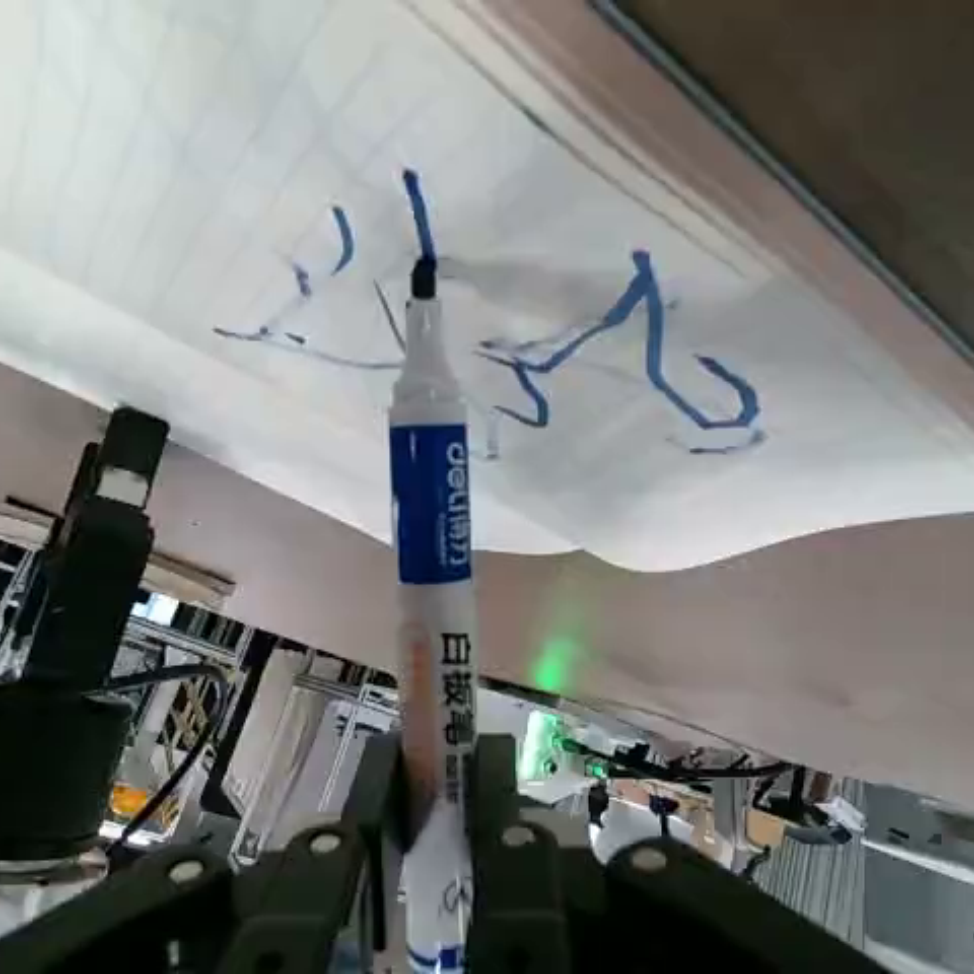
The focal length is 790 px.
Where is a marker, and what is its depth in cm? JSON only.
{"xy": [427, 416], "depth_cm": 13.3}
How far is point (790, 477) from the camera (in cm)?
17.0
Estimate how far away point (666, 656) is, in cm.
46.6
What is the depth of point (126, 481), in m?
0.300
